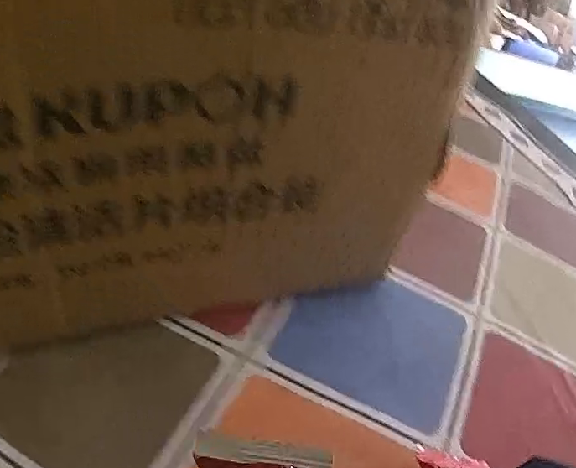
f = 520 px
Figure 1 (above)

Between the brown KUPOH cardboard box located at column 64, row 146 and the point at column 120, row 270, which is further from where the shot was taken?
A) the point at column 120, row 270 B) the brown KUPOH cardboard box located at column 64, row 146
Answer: A
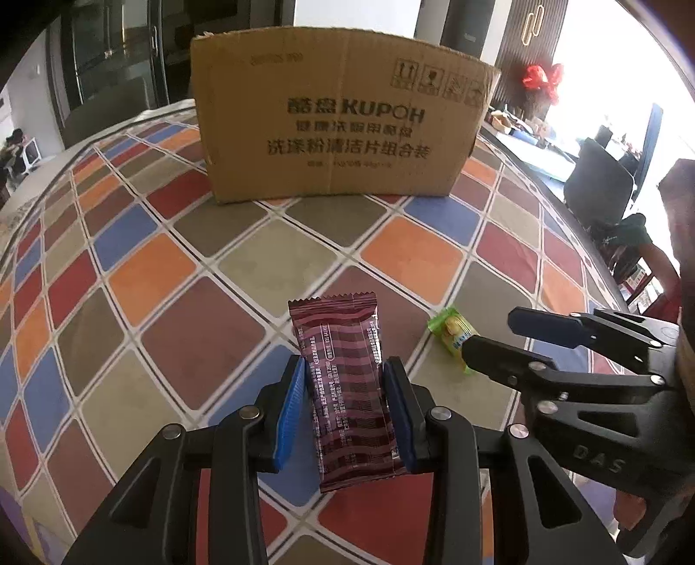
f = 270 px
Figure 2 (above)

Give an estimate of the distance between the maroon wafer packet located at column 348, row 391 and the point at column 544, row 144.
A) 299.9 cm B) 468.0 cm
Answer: A
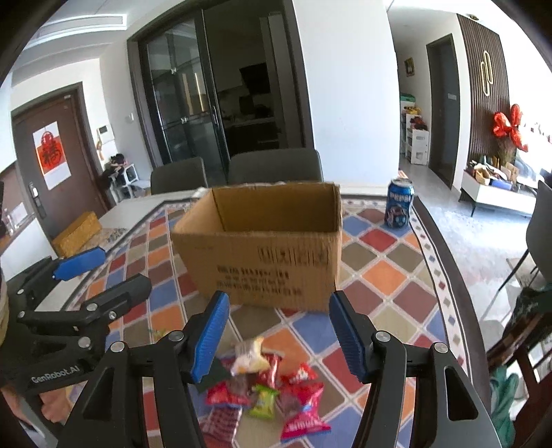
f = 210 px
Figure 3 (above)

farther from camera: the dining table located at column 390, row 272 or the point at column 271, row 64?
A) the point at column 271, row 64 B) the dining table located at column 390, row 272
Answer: A
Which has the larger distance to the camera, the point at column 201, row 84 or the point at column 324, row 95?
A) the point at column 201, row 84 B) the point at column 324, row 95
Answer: A
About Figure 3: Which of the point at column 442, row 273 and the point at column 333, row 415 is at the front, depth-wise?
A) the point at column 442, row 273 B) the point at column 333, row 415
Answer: B
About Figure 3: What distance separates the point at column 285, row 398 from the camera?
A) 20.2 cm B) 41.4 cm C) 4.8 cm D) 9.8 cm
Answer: A
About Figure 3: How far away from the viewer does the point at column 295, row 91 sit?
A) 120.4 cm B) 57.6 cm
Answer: A
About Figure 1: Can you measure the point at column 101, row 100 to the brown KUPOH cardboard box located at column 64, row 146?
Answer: 1.5 cm
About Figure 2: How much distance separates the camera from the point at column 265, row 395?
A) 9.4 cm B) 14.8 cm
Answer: A
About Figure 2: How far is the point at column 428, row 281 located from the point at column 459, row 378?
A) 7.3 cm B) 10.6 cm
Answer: A
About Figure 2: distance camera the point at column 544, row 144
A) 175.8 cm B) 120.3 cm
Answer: A
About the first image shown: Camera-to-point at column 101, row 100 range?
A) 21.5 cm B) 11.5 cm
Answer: B
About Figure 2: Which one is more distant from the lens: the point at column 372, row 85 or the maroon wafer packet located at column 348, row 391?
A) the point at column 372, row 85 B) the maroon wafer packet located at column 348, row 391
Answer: A
